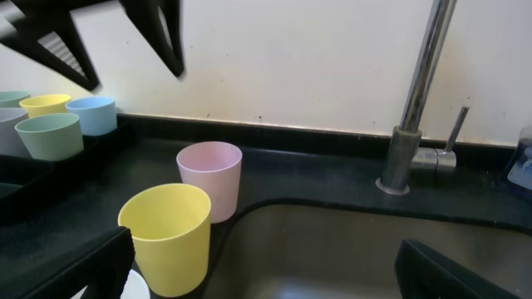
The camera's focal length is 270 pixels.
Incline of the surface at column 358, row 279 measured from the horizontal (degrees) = 8 degrees
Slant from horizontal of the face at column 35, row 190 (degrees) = 89 degrees
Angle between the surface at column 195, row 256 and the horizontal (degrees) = 85 degrees
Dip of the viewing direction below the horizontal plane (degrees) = 28 degrees
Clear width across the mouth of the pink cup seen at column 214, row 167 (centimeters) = 6.3 centimetres
